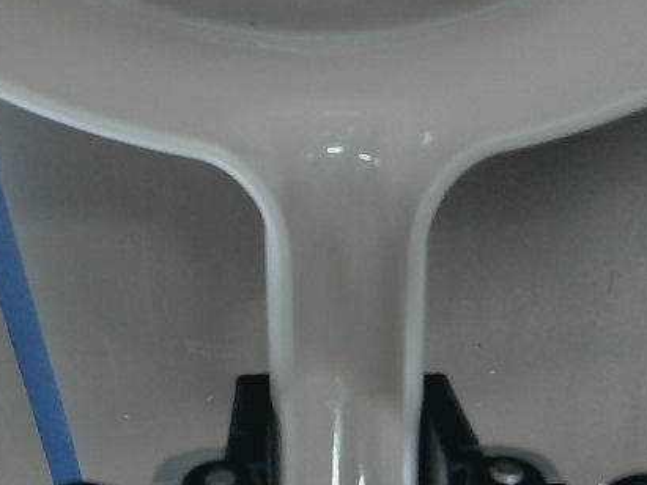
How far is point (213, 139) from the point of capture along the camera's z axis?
150mm

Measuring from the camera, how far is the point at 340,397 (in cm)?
15.8

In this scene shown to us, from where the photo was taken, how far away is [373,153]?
0.16 m

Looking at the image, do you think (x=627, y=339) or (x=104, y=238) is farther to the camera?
(x=627, y=339)

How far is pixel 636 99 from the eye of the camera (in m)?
0.14

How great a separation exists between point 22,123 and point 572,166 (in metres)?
0.15

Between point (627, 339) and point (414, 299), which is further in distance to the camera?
point (627, 339)

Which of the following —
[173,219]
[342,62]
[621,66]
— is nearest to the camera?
[621,66]

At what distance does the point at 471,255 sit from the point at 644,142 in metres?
0.06

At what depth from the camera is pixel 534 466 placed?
0.11 metres

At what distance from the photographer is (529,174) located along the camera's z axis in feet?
0.68

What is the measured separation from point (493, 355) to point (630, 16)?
0.357ft

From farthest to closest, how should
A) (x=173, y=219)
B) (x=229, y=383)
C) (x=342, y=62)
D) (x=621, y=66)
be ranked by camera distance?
(x=229, y=383)
(x=173, y=219)
(x=342, y=62)
(x=621, y=66)

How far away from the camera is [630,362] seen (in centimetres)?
23.5

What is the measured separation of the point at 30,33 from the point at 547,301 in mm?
159

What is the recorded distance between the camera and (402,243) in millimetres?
153

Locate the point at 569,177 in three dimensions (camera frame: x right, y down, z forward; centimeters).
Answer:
(6.8, -1.8, 20.7)

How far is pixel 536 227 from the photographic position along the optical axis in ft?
0.70

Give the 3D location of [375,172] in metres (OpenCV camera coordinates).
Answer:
(0.011, -0.015, 0.156)

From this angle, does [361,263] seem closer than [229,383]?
Yes

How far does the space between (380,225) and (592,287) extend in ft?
0.32

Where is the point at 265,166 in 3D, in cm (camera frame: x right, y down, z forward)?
(-1.2, -1.6, 15.2)

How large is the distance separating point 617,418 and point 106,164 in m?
0.18
